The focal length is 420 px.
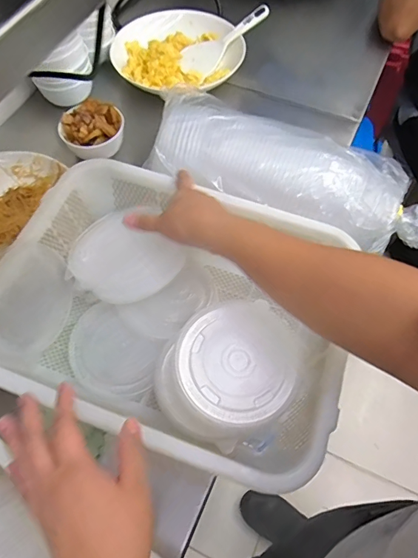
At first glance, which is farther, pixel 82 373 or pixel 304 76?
pixel 304 76

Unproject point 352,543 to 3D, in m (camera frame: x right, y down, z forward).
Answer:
(0.103, 0.190, 0.299)

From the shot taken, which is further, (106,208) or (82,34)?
(82,34)

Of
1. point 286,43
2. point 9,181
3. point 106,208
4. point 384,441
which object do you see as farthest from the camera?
point 384,441

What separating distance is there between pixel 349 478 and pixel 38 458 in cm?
115.8

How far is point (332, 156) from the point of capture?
53.7 cm

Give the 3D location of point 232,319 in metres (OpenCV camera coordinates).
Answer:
(0.026, 0.045, 0.473)

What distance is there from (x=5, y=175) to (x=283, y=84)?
2.439ft

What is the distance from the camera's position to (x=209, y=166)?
56.0 centimetres

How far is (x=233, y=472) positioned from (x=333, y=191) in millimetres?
346

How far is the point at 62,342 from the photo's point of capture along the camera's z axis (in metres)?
0.558

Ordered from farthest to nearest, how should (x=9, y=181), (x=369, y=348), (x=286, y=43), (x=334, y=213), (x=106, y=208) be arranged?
1. (x=286, y=43)
2. (x=9, y=181)
3. (x=106, y=208)
4. (x=334, y=213)
5. (x=369, y=348)

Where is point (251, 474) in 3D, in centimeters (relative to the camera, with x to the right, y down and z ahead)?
(4.0, 18.3, 39.2)

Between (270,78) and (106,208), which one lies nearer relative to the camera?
(106,208)

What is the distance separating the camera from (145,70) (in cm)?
77.3

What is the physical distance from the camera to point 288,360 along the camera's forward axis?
0.465 meters

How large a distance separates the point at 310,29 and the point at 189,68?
0.420 m

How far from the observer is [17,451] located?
32.0 centimetres

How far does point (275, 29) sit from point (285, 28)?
2.5 centimetres

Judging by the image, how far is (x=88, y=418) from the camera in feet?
1.340

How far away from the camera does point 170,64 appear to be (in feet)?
2.539

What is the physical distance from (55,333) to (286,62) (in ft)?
2.954

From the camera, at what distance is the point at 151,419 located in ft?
1.696
